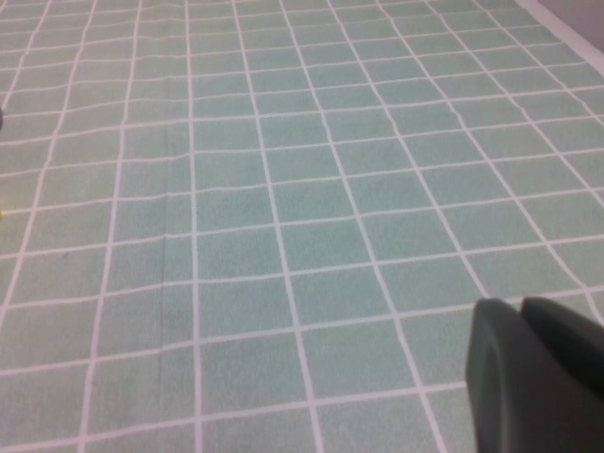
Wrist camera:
I'm trying to figure out if the surface at column 438, row 259 or the surface at column 431, row 77 is closer to the camera. Which?
=> the surface at column 438, row 259
What's the extra depth of the surface at column 446, row 162 beyond the surface at column 459, row 247? In centimetres, please. Round it. Say it as you would aloud.
=> six centimetres
Report the depth difference of the surface at column 307, row 124 with respect to the surface at column 394, row 232. In centimetres, please. Round it. Say it as you would aloud.
=> ten centimetres
how far apart the surface at column 438, row 259 and the surface at column 431, row 77
In centimetres, please. Round it. Say it as you would aloud.
=> twenty-three centimetres
i need the depth for the surface at column 181, row 121
In centimetres, please. Round it. Say it as you would aloud.
=> forty-four centimetres
How far apart are the surface at column 181, row 121 and the surface at column 307, row 124 in real space, point to point? In centimetres, please. Round it. Say it as you would aloud.
=> ten centimetres
Taking depth into account, what's the distance between the surface at column 394, row 232 and the surface at column 446, row 162? In centimetres, please. Round it. Say it as you would aloud.
=> eight centimetres
